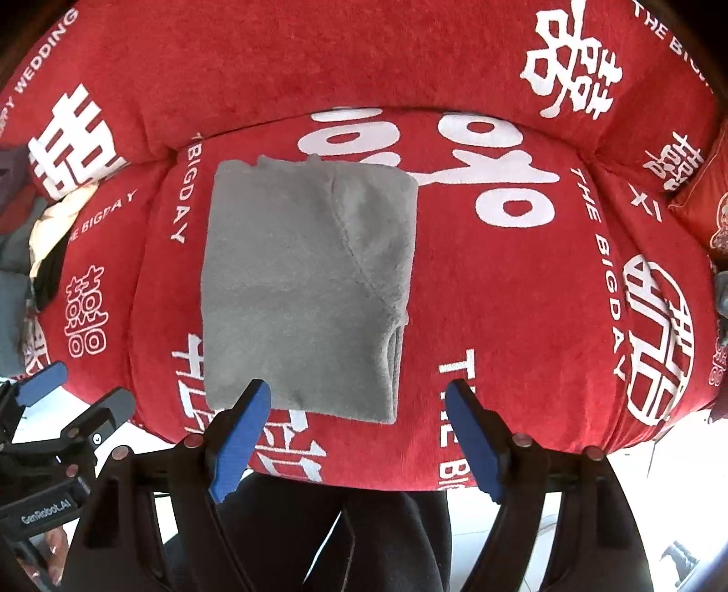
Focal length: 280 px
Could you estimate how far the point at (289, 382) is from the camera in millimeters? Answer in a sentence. From the look of it, the point at (289, 382) is 266 millimetres from the camera.
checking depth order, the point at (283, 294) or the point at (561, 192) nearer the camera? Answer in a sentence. Between the point at (561, 192) and the point at (283, 294), the nearer to the camera turns out to be the point at (283, 294).
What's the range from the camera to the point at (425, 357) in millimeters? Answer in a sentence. The point at (425, 357) lies at roughly 285 millimetres from the camera.
